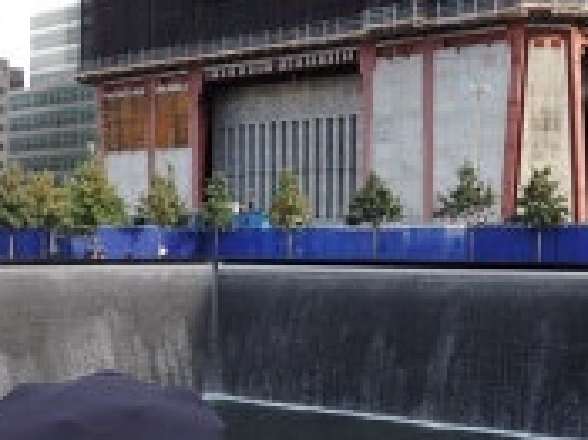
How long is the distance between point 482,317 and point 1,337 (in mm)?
12395

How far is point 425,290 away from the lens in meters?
32.0

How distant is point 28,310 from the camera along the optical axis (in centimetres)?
3151

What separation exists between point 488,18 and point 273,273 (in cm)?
4460

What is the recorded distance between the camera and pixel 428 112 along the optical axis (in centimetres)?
7982

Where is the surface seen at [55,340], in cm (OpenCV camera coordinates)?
(-648, 329, 3178)

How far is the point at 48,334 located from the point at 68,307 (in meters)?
1.11

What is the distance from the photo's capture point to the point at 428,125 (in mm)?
79637

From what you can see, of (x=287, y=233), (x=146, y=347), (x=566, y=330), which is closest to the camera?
(x=566, y=330)

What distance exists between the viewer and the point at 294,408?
110 ft

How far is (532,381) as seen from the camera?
29.3 meters

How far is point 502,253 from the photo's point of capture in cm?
5852

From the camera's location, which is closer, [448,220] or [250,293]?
[250,293]

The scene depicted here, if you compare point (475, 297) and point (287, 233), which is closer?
point (475, 297)

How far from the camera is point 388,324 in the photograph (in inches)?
1269

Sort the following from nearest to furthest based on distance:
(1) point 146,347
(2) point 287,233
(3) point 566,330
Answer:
(3) point 566,330
(1) point 146,347
(2) point 287,233

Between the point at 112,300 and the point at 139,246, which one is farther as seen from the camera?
the point at 139,246

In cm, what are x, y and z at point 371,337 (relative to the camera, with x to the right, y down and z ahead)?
(205, 319, 3252)

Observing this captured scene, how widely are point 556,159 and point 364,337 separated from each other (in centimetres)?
4612

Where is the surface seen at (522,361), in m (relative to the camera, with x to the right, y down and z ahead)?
(5.53, 3.45, 29.65)

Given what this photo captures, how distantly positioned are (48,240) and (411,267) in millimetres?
47636

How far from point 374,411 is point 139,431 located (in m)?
30.4

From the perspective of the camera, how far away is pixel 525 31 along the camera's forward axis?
7562cm
